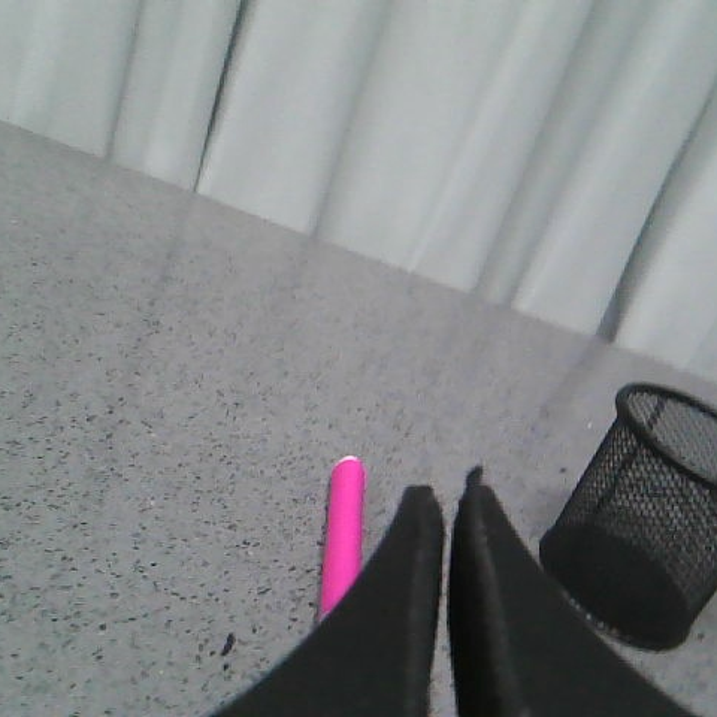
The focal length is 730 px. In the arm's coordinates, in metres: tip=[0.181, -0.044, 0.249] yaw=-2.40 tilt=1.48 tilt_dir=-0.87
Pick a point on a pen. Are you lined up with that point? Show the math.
Pen: at (342, 535)
Where the gripper would land if lowered vertically: below the image
Error right in the image ≈ 0.014 m
Error up in the image ≈ 0.150 m
Image right, in the arm's axes = (cos(yaw), sin(yaw)) = (cos(-2.40), sin(-2.40)) = (-0.737, -0.675)
Image up, in the arm's axes = (-sin(yaw), cos(yaw)) = (0.675, -0.737)
Move = error right × image right + error up × image up = 0.014 × (-0.737, -0.675) + 0.150 × (0.675, -0.737) = (0.091, -0.120) m
Goal = tip + move = (0.181, -0.044) + (0.091, -0.120) = (0.272, -0.164) m
Length of the move = √(0.091² + (-0.120)²) = 0.151 m
Lined up (within 0.02 m)? 0.151 ≥ 0.02, so no
